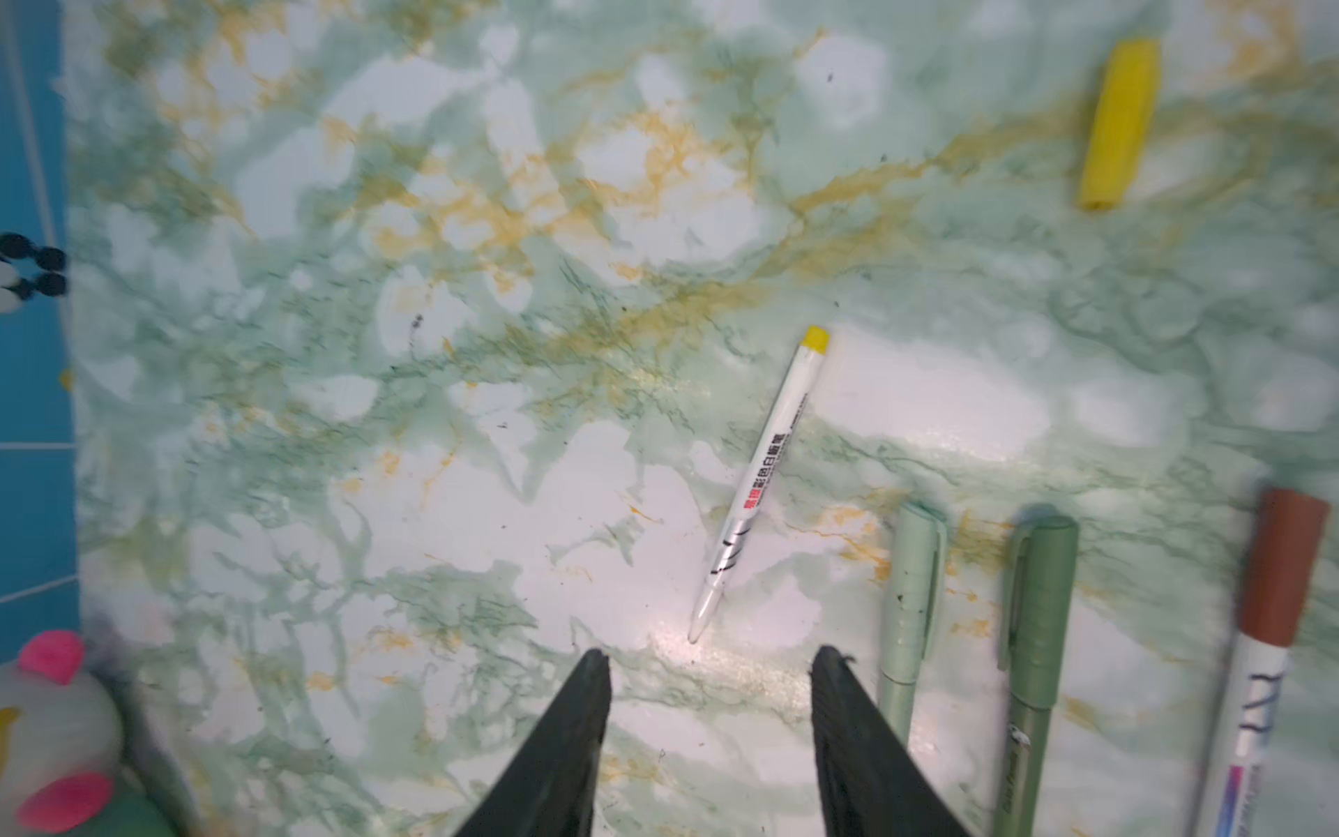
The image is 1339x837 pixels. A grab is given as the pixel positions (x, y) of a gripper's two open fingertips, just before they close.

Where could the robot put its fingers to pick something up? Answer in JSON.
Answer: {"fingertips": [[1045, 133], [1183, 138]]}

